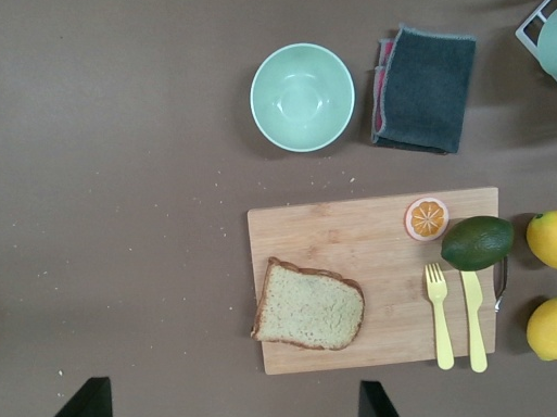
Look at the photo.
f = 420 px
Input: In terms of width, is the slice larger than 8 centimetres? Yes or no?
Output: yes
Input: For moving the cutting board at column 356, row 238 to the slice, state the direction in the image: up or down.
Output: down
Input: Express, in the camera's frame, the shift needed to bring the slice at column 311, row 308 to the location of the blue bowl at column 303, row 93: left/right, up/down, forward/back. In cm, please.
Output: left 1.4 centimetres, up 27.3 centimetres, back 4.2 centimetres
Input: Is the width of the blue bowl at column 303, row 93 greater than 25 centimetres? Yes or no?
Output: no
